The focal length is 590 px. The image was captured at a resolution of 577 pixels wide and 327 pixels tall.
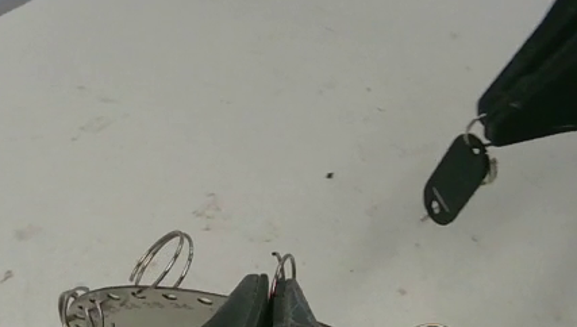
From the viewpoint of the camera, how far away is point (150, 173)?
48.2cm

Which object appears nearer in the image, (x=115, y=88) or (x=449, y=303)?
(x=449, y=303)

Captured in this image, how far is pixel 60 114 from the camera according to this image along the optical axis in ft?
1.739

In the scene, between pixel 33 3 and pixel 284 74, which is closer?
pixel 284 74

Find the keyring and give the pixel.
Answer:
[129,303]

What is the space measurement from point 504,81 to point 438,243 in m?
0.244

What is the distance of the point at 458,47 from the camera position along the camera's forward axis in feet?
2.009

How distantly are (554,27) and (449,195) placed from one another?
0.221 feet

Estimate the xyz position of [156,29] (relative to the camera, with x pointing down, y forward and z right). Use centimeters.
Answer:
(-13.8, 62.3, -13.7)

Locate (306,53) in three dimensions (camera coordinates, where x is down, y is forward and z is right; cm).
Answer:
(-10.9, 60.0, 1.8)

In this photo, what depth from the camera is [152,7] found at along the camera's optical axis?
649 mm

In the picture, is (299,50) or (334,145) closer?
(334,145)

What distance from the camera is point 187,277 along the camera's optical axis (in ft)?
1.357

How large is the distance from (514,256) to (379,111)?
0.596ft

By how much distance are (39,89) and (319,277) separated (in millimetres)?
323

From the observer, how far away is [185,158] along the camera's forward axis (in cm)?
49.5

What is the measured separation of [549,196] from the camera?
47.4cm

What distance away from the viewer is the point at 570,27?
7.90 inches
